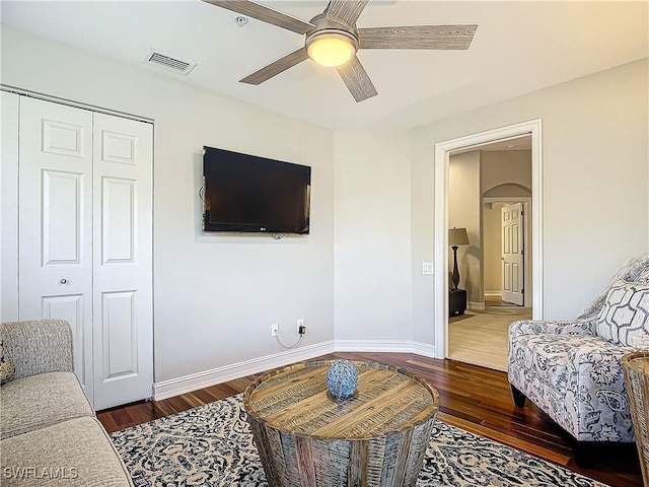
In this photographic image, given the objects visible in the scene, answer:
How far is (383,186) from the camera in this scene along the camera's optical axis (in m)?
4.12

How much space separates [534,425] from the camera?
7.64 ft

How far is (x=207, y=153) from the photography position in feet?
9.73

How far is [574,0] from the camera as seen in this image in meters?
1.99

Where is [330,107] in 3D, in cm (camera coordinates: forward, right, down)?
(344, 5, -129)

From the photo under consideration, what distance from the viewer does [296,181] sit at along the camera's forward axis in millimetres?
3625

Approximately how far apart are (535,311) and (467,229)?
12.7 ft

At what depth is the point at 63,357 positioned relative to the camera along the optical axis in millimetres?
1881

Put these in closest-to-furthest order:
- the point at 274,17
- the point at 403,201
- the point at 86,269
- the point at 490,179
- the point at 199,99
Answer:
the point at 274,17, the point at 86,269, the point at 199,99, the point at 403,201, the point at 490,179

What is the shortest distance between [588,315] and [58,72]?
3987mm

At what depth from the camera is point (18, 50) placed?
2.27 meters

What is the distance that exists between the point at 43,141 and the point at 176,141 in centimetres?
87

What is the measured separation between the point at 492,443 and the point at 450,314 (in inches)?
165

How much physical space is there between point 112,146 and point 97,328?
130cm

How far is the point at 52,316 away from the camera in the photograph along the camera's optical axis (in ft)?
7.79

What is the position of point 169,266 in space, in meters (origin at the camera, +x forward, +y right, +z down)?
(2.88, -1.23, 0.18)

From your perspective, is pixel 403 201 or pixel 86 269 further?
pixel 403 201

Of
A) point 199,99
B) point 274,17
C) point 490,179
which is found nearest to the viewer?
point 274,17

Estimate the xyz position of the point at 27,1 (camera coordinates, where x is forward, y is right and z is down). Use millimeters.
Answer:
(2002, -1636, -1334)

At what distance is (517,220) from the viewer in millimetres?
7559

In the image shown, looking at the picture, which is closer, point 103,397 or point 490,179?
point 103,397

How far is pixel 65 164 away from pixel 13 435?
5.79ft

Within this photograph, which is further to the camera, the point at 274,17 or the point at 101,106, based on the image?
the point at 101,106
